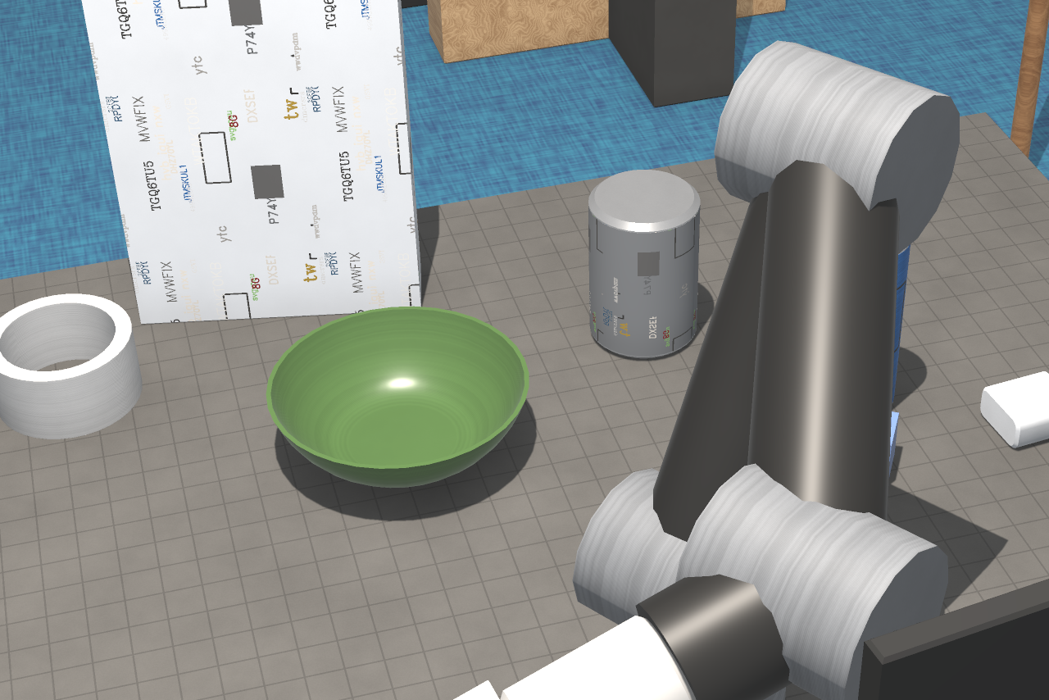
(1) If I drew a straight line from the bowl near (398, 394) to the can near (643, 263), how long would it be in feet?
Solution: I'd say 0.6 ft.
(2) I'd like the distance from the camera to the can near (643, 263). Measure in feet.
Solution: I'd estimate 4.2 ft.
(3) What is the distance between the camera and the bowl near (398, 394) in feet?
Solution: The depth is 4.2 ft.
